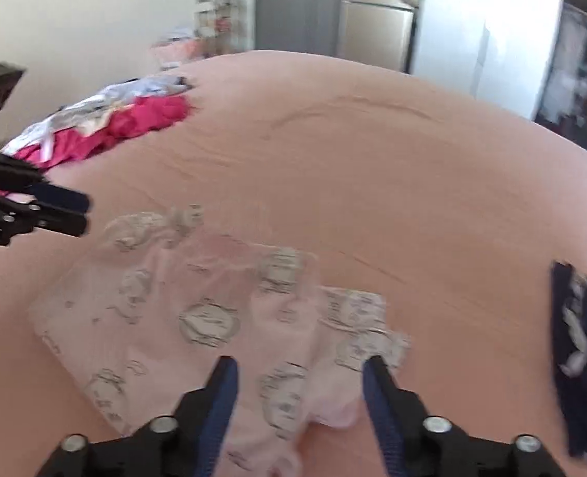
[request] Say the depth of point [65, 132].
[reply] 41.3 cm.
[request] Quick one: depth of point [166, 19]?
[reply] 178.0 cm.
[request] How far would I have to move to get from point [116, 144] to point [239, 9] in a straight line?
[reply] 251.1 cm.
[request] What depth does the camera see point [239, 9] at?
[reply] 220.1 cm.
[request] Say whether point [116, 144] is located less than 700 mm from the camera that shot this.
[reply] Yes.
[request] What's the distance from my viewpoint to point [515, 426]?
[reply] 15.5 cm.
